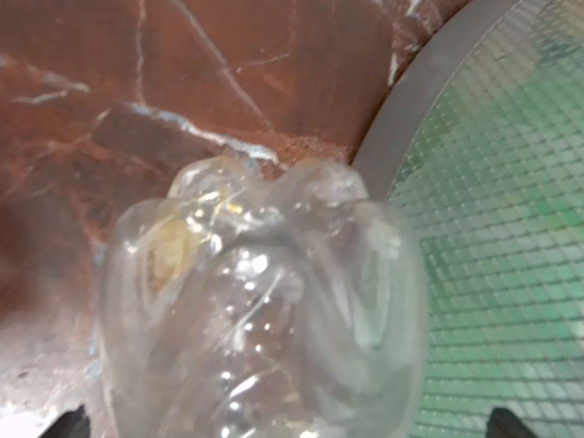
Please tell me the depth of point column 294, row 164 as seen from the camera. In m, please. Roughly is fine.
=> approx. 0.13 meters
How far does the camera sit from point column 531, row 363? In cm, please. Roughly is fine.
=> approx. 11 centimeters
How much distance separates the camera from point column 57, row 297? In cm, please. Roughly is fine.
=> approx. 11 centimeters
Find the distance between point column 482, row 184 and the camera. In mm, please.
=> approx. 124 millimeters
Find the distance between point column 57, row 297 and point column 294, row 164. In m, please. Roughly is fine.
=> approx. 0.06 meters
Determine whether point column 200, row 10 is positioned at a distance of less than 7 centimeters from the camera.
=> nope
